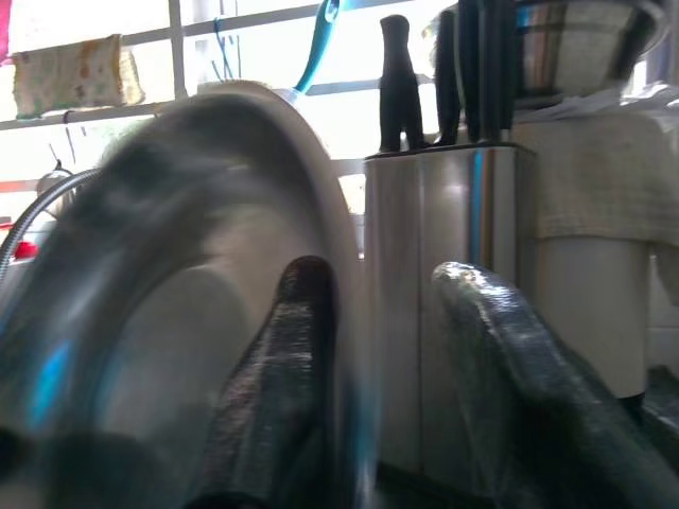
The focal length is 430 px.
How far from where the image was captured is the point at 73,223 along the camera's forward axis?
0.163 metres

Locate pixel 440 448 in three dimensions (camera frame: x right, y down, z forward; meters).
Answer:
(0.069, 0.137, 0.286)

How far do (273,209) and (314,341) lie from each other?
3.33 inches

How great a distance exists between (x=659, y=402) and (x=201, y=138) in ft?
1.539

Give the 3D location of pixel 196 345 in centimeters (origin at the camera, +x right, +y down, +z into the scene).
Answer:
(-5.5, 3.8, 16.2)

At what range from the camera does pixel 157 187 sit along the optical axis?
0.159 meters

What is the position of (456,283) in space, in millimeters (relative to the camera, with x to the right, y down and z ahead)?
(24, 7, 85)

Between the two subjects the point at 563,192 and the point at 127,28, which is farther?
the point at 127,28

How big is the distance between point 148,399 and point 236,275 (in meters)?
0.061

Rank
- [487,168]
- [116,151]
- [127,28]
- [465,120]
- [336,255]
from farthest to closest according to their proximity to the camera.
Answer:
[127,28] > [465,120] > [487,168] > [116,151] > [336,255]

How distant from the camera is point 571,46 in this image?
0.335m

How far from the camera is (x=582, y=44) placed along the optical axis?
33.4cm

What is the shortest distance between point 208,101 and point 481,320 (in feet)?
0.333

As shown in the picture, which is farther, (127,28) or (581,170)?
(127,28)

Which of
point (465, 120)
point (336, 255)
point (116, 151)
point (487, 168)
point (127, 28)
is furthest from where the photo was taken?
point (127, 28)

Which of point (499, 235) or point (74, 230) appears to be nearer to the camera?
point (74, 230)

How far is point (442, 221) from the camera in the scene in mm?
273

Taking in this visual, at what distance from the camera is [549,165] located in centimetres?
34.8

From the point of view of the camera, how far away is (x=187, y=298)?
168mm

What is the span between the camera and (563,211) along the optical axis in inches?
13.54

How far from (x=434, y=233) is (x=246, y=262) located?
15.5cm

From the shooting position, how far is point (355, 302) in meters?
0.086

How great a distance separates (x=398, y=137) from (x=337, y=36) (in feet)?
0.996
